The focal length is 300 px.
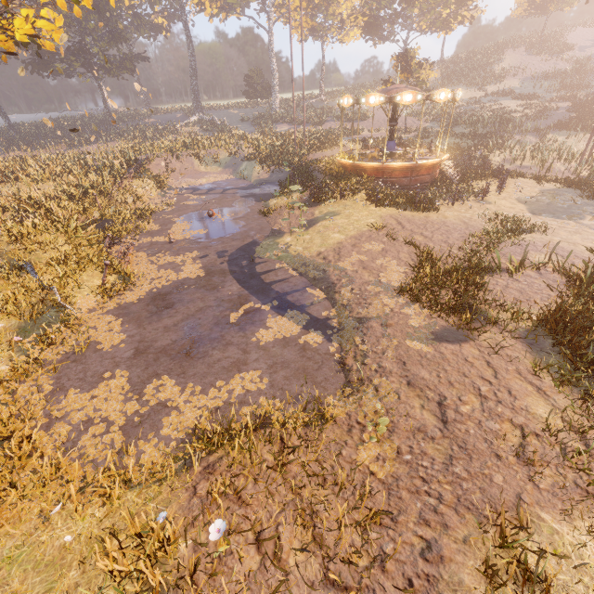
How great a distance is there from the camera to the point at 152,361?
7617 mm

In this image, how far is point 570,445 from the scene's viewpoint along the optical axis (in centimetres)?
482

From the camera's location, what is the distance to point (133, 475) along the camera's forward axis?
198 inches

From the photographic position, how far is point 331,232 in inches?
522

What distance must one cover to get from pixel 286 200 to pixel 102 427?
14651 mm

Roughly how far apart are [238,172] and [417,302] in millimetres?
23687

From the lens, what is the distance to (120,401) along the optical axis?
660 cm

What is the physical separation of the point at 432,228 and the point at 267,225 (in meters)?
7.96

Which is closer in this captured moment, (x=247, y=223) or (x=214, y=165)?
(x=247, y=223)

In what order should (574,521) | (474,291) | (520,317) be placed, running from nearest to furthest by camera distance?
(574,521)
(520,317)
(474,291)

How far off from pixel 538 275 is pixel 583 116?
109ft

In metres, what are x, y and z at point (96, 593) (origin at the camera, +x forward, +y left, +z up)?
(3.58, 2.42, -3.57)

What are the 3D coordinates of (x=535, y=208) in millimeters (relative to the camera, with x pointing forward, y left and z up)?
(14711, -11792, 4390)

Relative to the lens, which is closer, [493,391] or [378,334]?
[493,391]

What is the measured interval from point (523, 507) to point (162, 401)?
656cm

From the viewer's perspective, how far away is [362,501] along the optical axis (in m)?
4.57

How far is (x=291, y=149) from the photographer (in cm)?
2734

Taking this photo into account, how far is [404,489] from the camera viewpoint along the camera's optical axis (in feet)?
15.2

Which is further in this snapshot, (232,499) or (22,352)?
(22,352)

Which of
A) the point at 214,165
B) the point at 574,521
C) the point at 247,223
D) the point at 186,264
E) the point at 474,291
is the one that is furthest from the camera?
the point at 214,165

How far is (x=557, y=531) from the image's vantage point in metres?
3.70

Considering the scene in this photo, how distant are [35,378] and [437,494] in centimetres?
904

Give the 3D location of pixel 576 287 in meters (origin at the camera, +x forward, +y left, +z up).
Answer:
(8.22, -7.74, 0.27)
